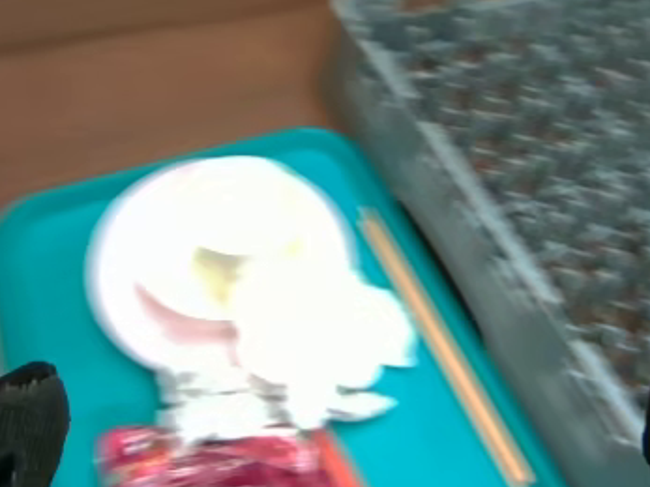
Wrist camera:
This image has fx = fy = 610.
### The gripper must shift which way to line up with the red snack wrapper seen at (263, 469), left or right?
Left.

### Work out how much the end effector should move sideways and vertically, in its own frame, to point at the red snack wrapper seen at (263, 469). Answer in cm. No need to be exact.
Left 5 centimeters, down 24 centimeters.

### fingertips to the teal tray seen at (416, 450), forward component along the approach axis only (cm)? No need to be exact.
22 centimeters.

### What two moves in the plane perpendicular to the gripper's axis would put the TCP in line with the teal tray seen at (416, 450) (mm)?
Right 41 millimeters, down 276 millimeters.

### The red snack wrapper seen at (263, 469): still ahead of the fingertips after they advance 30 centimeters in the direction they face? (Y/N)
N.

